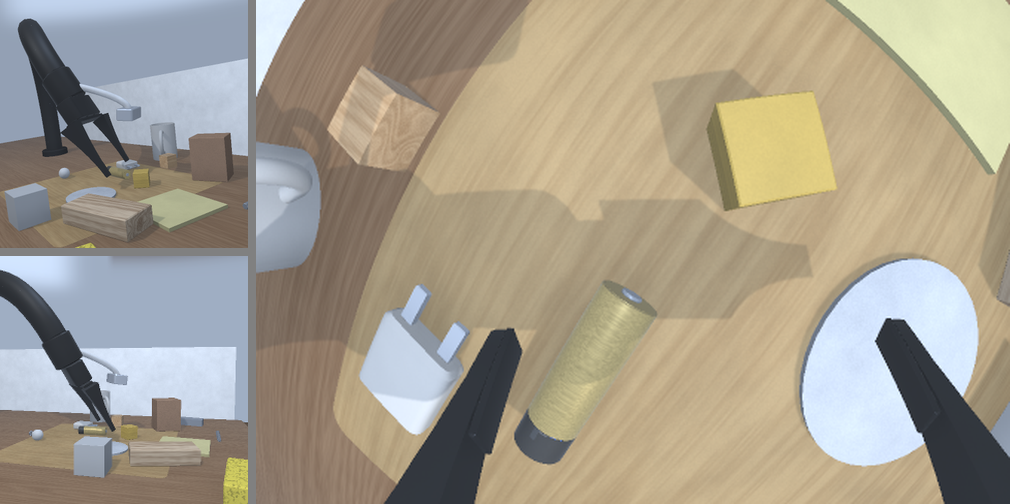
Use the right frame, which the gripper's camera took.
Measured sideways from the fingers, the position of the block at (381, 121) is 11.1 cm left.
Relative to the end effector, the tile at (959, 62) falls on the right.
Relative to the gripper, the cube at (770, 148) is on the right.
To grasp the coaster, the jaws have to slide right.
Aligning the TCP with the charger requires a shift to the left.
